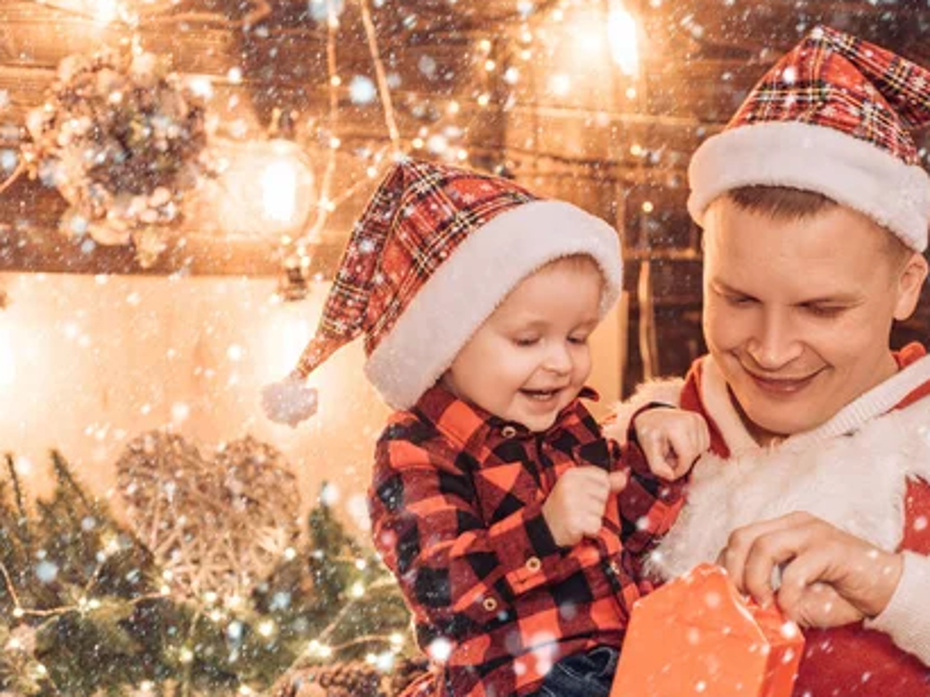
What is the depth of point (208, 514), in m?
2.480
